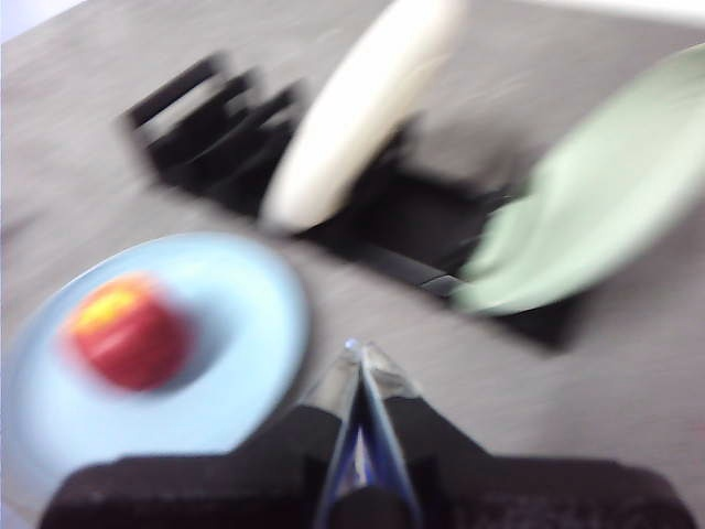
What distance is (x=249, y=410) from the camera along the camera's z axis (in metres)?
0.33

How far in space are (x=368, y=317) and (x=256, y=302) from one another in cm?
8.7

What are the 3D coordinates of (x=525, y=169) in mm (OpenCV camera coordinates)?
(153, -88, 464)

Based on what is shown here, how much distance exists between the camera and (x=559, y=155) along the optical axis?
398 millimetres

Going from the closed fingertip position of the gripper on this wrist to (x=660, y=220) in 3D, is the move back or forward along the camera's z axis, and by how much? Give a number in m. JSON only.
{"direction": "forward", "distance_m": 0.109}

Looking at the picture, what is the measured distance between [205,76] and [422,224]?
25.4cm

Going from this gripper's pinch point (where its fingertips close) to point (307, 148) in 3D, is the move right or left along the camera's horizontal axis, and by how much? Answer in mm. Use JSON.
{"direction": "left", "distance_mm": 31}

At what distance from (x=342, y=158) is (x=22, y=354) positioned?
26.4cm

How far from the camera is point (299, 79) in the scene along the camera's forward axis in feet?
1.95

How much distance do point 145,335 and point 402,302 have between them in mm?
180

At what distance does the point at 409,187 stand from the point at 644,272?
0.20 m

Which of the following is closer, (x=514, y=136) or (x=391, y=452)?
(x=391, y=452)

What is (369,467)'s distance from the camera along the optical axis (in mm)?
105

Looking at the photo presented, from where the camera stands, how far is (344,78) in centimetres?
26.7

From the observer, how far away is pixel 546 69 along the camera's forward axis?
565mm

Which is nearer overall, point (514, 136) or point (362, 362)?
point (362, 362)

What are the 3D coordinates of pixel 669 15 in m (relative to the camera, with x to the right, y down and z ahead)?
(0.385, -0.309, 0.620)

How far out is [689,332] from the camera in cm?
34.3

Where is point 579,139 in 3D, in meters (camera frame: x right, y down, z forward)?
(0.169, -0.096, 0.386)

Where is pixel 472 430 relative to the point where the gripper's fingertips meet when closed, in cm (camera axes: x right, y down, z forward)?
(6.9, 7.5, 19.0)

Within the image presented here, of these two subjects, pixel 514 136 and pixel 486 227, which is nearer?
pixel 486 227

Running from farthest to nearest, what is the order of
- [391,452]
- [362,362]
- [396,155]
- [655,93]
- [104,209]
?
1. [104,209]
2. [396,155]
3. [655,93]
4. [362,362]
5. [391,452]

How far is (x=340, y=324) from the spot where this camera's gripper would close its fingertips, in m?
0.25

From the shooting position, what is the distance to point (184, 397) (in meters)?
0.34

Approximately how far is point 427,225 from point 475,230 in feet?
0.15

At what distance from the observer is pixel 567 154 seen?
15.42 inches

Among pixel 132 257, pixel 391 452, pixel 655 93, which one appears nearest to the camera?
pixel 391 452
